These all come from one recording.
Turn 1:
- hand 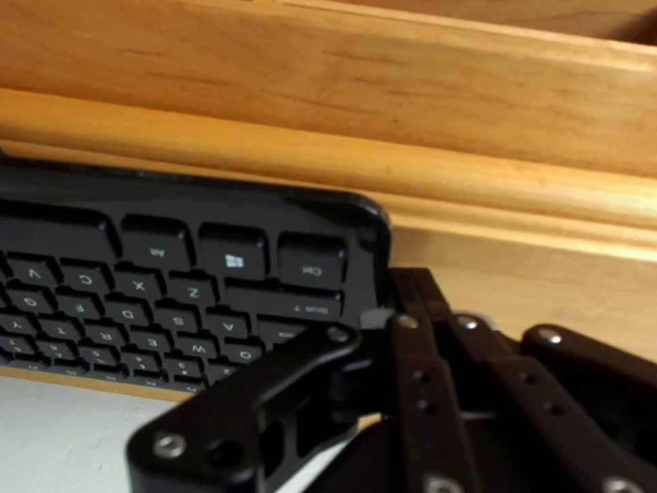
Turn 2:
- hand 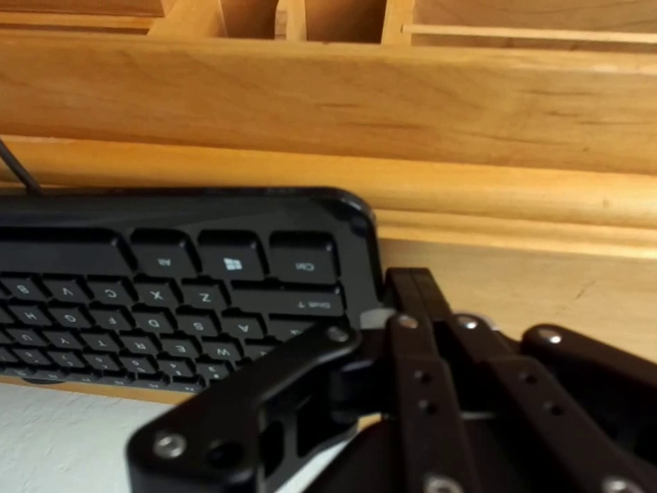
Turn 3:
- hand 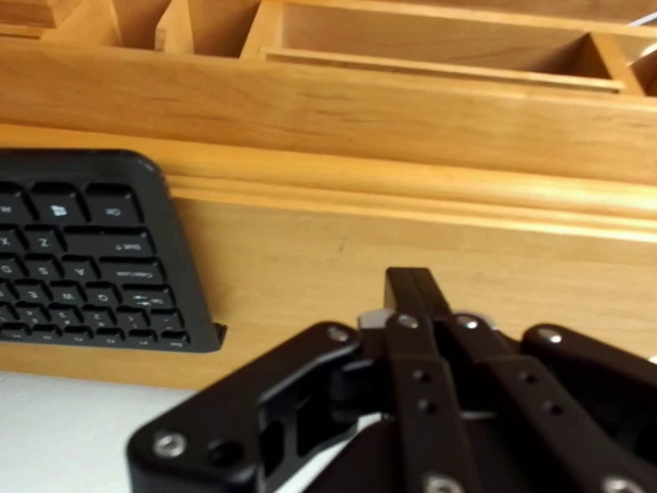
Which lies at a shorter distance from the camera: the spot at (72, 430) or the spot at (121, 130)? The spot at (121, 130)
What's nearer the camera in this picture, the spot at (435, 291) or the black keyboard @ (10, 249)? The spot at (435, 291)
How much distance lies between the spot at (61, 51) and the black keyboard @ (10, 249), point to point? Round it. 10 cm
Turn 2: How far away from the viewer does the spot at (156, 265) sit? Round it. 17 cm
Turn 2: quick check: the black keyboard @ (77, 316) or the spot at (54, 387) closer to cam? The black keyboard @ (77, 316)
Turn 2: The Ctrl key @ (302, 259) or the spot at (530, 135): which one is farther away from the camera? The spot at (530, 135)
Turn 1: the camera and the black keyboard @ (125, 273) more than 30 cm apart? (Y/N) N
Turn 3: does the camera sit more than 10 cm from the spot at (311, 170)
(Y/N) Y
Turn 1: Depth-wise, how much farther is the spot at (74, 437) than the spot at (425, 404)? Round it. 26 cm
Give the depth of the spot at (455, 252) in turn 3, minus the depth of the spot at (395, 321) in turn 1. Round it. 12 cm
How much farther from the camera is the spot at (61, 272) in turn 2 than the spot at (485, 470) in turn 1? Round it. 9 cm
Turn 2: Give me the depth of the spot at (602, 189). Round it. 16 cm
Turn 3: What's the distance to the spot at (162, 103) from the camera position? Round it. 25 cm
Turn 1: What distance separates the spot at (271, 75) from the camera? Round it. 18 cm
